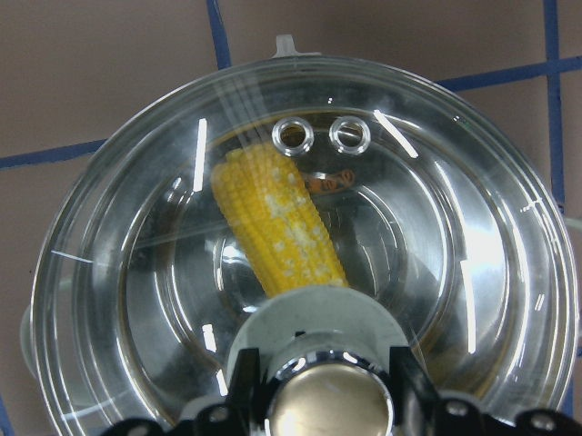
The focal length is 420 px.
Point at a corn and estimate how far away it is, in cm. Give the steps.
Location: (261, 195)
Endpoints: (238, 241), (314, 206)
Span in pixels = √((314 − 238)² + (241 − 206)²) = 84 px
Actual span ≈ 4.8 cm
Depth = focal length × actual span ÷ span in pixels = 420 × 4.8 ÷ 84 = 24.0 cm
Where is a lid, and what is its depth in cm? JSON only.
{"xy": [355, 176], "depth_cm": 27.1}
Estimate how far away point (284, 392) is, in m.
0.129
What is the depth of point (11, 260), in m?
0.330
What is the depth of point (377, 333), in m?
0.156
